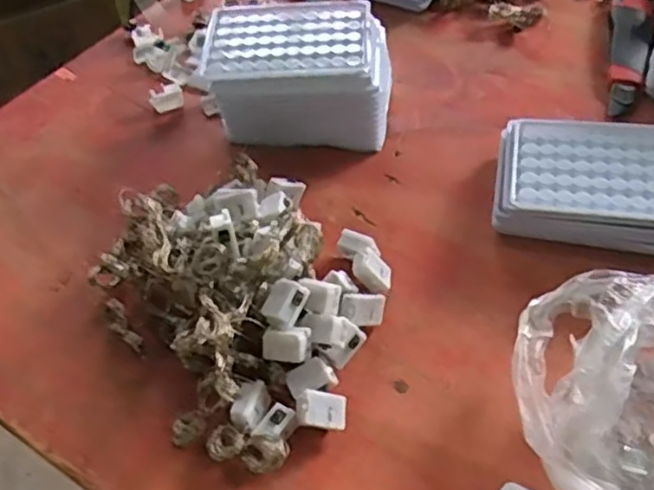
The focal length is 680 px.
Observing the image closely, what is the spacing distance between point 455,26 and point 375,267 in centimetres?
31.8

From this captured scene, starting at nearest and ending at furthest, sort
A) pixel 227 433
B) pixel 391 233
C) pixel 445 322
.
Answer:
pixel 227 433
pixel 445 322
pixel 391 233

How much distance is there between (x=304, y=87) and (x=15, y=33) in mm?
995

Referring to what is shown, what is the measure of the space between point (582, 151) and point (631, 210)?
62 millimetres

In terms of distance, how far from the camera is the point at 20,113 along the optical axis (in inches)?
23.37

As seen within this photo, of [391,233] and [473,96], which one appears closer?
[391,233]

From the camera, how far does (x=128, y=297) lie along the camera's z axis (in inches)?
18.01

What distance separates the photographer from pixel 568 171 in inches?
18.47

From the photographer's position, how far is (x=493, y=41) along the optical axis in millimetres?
633

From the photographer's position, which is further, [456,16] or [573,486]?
[456,16]

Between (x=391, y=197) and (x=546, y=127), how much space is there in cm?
12.5

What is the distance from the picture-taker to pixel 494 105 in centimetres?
57.6

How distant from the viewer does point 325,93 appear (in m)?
0.514

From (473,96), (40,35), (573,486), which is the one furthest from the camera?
(40,35)

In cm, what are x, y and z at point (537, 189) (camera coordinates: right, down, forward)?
(14.3, -3.8, 46.1)

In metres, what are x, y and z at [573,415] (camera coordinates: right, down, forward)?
(0.127, 0.088, 0.350)

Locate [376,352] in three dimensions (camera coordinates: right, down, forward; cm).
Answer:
(3.1, 6.7, 42.6)

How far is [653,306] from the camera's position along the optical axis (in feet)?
1.255

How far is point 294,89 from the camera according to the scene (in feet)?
1.683

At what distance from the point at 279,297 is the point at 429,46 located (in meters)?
0.339

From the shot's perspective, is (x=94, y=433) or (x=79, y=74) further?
(x=79, y=74)

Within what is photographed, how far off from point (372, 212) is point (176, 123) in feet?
0.656

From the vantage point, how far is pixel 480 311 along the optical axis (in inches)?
17.60
